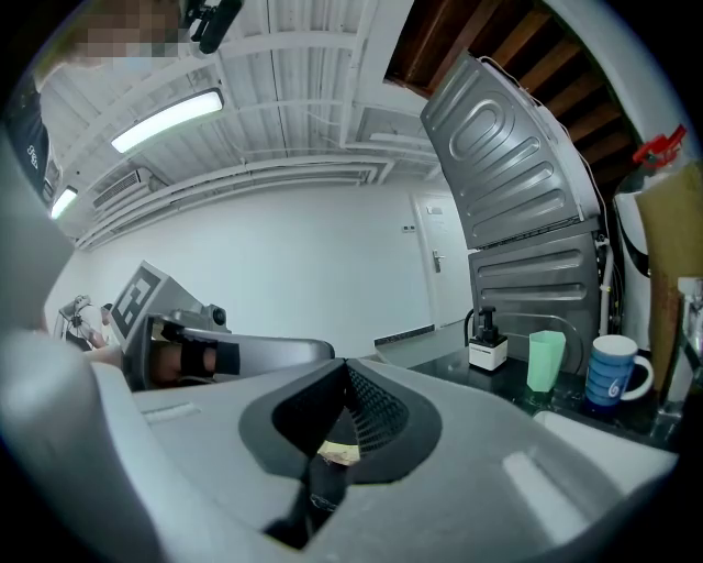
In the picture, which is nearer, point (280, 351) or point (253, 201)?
point (280, 351)

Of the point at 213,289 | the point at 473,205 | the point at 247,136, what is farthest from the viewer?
the point at 213,289

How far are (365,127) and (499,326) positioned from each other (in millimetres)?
2092

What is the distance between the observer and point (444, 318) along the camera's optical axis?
2163 millimetres

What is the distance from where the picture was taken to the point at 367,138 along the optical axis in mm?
1580

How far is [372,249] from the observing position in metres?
2.10

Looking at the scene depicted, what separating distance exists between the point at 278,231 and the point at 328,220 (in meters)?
0.66

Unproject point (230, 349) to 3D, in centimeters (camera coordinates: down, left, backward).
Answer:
(4.5, 7.4, -8.7)

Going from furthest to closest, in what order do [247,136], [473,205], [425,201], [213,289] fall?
[425,201] > [213,289] > [247,136] > [473,205]

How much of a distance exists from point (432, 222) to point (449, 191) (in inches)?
31.64

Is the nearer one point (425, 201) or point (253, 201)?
point (253, 201)

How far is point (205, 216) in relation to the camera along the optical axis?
1812 mm

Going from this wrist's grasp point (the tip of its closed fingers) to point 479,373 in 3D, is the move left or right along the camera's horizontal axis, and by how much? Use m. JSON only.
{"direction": "right", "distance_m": 0.285}

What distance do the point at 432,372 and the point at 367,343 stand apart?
176.6 cm

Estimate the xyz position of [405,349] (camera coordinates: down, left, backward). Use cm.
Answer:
(89.0, -70.8, -190.4)

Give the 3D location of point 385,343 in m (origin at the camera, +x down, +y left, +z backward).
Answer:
(0.851, -0.465, -2.020)

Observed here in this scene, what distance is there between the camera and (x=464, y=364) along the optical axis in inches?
12.69

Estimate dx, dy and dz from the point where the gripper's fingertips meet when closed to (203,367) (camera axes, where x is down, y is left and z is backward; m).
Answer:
(0.006, 0.088, 0.026)

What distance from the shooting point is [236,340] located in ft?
0.29

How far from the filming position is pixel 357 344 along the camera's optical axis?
1.97 m

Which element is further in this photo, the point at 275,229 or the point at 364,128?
the point at 275,229

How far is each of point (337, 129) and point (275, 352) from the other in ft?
7.43

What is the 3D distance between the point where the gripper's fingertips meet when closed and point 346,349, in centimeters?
201.7

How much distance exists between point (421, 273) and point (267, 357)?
7.645 feet

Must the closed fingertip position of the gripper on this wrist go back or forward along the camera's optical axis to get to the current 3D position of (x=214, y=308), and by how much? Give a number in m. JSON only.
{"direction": "forward", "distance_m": 0.030}

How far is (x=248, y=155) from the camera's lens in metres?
1.57

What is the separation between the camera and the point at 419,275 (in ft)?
7.10
